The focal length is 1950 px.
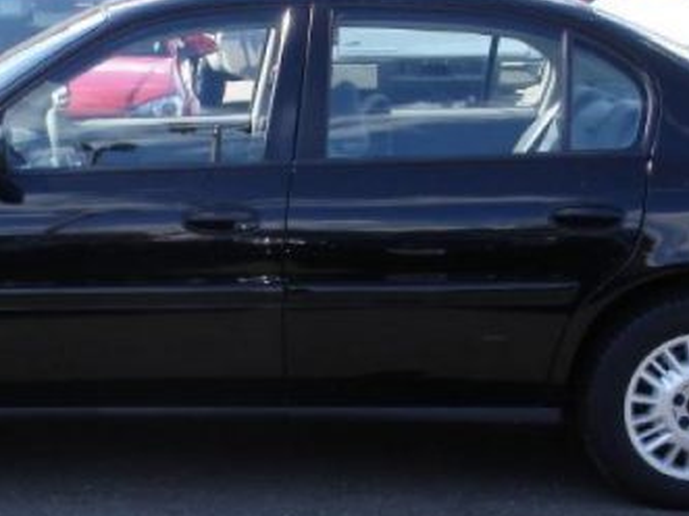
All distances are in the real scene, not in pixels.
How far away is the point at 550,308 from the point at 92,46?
171cm

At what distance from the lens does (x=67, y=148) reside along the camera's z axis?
631cm

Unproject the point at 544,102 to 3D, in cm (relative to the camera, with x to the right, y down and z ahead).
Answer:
(65, -51, 646)

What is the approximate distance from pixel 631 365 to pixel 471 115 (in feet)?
3.16

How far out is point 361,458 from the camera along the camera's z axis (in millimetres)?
6997

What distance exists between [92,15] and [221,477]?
165 centimetres

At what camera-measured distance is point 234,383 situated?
6.34 metres

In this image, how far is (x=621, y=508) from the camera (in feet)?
21.4

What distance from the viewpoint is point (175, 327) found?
6247 millimetres

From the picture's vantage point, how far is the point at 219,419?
6490 millimetres

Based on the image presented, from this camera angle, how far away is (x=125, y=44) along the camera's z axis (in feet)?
20.8

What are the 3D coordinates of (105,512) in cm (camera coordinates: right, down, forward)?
(-78, 83, 632)

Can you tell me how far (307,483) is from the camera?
22.0ft

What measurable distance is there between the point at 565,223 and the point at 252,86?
43.6 inches

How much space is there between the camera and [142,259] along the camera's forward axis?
621cm

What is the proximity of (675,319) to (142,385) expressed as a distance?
5.70 ft

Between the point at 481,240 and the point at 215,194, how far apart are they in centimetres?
87

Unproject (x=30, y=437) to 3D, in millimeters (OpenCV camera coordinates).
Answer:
(-1172, 672, 7195)
